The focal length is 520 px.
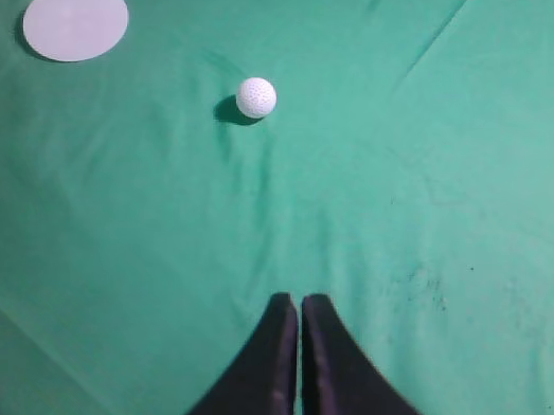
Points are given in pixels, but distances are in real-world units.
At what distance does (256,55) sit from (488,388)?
40.0cm

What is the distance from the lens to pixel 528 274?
1.414ft

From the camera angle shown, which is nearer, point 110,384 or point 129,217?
point 110,384

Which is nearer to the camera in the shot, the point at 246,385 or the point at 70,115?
the point at 246,385

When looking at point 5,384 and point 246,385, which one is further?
point 5,384

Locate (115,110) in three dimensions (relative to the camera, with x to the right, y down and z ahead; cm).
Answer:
(-17.1, -10.4, 55.8)

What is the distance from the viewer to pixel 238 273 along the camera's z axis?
1.499 ft

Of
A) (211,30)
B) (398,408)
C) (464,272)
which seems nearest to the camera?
(398,408)

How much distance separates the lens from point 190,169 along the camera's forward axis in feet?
1.69

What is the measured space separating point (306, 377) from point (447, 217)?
1.295ft

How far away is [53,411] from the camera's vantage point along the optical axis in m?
0.42

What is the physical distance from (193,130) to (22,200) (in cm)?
17.4

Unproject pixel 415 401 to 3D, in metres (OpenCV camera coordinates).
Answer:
(0.104, 0.145, 0.396)

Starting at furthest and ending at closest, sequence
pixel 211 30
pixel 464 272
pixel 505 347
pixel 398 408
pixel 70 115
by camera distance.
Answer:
pixel 211 30 → pixel 70 115 → pixel 464 272 → pixel 505 347 → pixel 398 408

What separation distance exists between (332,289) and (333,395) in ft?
1.22

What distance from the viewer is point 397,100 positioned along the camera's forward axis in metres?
0.53

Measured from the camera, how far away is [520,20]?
0.56 meters

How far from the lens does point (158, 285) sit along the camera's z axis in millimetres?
460

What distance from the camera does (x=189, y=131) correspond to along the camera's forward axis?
1.757 feet

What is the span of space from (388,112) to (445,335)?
0.23 m

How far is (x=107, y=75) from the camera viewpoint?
0.58 metres

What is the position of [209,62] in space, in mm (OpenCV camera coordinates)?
(-76, -162, 579)

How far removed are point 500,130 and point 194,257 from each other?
31.7 cm
